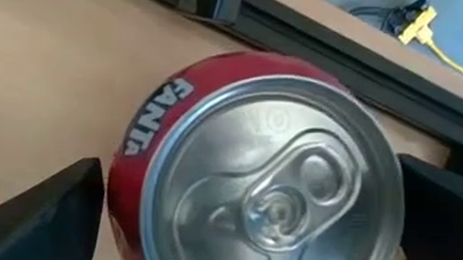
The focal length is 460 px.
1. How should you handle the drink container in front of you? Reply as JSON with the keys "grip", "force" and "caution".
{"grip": "close the fingers evenly around its sides", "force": "gentle but firm", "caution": "avoid denting the thin wall or catching the pull tab"}
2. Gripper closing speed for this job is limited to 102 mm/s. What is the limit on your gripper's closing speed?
102 mm/s
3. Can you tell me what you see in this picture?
A red Fanta can with a silver top is seen from above between two dark gripper fingers, over a tan surface with a black rail and a yellow connector behind it.
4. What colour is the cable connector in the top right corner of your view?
Yellow
